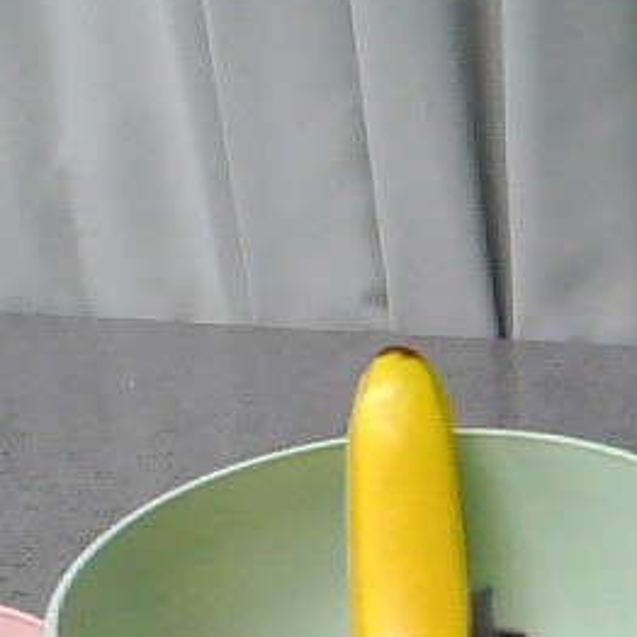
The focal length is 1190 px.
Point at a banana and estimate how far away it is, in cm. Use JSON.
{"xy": [402, 463], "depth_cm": 39.8}
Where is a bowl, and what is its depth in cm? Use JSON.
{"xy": [195, 621], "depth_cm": 40.3}
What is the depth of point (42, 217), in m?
0.971
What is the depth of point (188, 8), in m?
0.854
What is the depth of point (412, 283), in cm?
86.7
